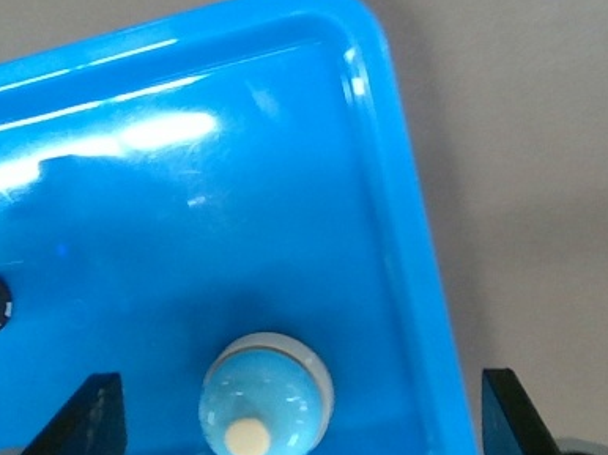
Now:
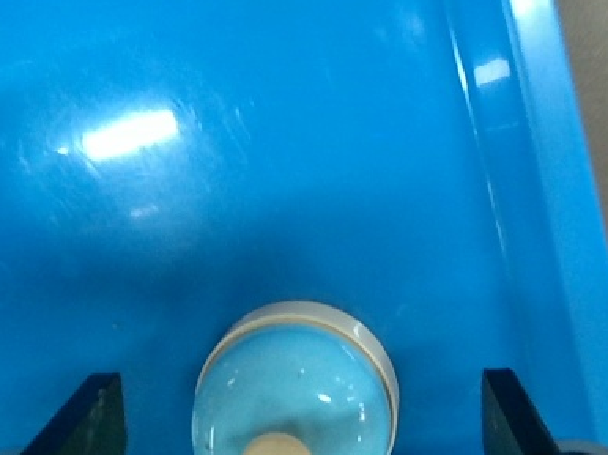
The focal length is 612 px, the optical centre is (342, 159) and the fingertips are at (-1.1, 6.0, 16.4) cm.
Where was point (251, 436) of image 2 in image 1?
[232, 419]
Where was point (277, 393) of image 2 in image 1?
[248, 393]
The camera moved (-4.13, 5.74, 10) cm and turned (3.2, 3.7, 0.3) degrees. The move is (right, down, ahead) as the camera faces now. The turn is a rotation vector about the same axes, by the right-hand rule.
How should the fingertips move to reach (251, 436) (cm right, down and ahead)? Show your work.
Same point in image 1: (232, 419)
Lens distortion: small
With the camera's turn undone = (232, 419) rotated by (-3.2, -3.7, -0.3) degrees = (189, 465)
Disparity in x = 189 - 251 = -62 px
Pixels from centre = 189 - 342 = -153 px
Depth = (focal length * move right - pixels from centre * move ahead) / disparity = (612 * (-4.13) - (-153) * 10) / (-62) = (-2527.56 - (-1530)) / (-62) = -997.56 / (-62) = 16.1 cm
Right of the camera = (x - centre x) * depth / focal length = (251 - 342) * 16.1 / 612 = -2.4 cm
Down from the camera = (y - centre y) * depth / focal length = (436 - 159) * 16.1 / 612 = 7.3 cm
From the fingertips = (right, down, depth) - fingertips = (-2.4, 7.3, 16.1) - (-1.1, 6.0, 16.4) = (-1.3, 1.3, -0.3) cm
Between the fingers? maybe
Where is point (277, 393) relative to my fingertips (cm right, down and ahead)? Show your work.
Same point in image 1: (248, 393)
Lens distortion: small
With the camera's turn undone = (248, 393) rotated by (-3.2, -3.7, -0.3) degrees = (206, 437)
Disparity in x = 206 - 277 = -71 px
Pixels from centre = 206 - 342 = -136 px
Depth = (focal length * move right - pixels from centre * move ahead) / disparity = (612 * (-4.13) - (-136) * 10) / (-71) = (-2527.56 - (-1360)) / (-71) = -1167.56 / (-71) = 16.4 cm
Right of the camera = (x - centre x) * depth / focal length = (277 - 342) * 16.4 / 612 = -1.7 cm
Down from the camera = (y - centre y) * depth / focal length = (393 - 159) * 16.4 / 612 = 6.3 cm
From the fingertips = (right, down, depth) - fingertips = (-1.7, 6.3, 16.4) - (-1.1, 6.0, 16.4) = (-0.6, 0.3, 0.0) cm
Between the fingers? yes
